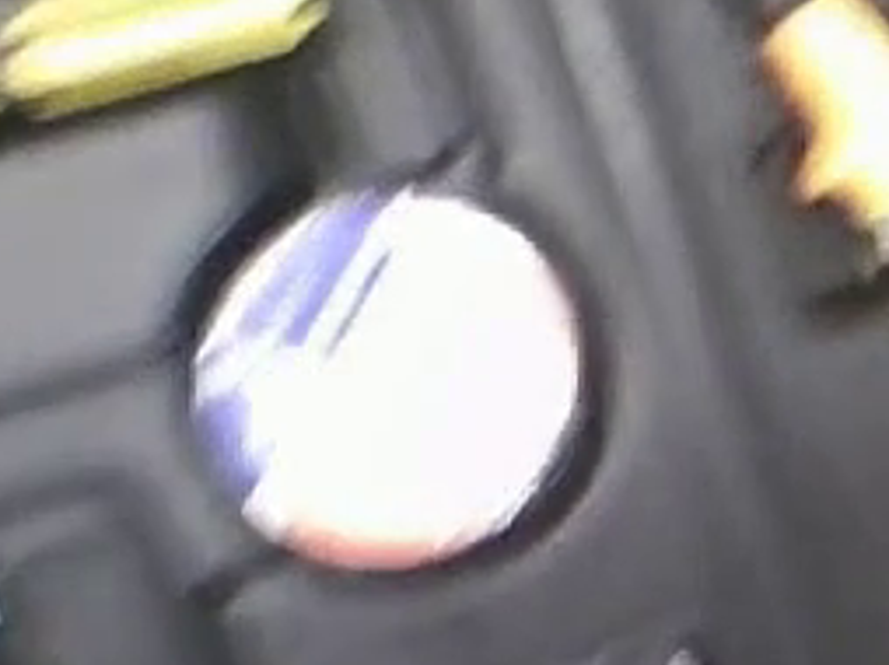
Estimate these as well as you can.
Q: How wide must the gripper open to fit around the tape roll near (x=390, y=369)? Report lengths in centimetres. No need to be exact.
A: ~6 cm
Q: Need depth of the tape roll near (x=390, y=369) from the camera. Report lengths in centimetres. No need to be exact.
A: ~25 cm
